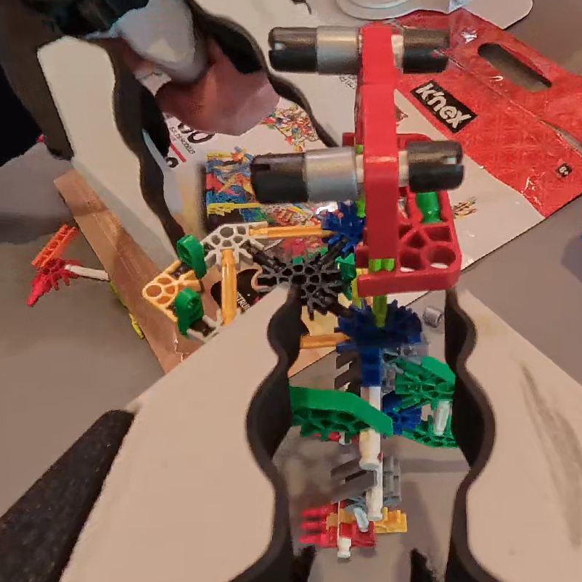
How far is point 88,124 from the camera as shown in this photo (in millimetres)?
228

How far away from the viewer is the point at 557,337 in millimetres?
305

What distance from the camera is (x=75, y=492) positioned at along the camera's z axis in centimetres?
8.2

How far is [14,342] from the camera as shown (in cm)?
39.1

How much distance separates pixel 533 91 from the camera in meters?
0.436
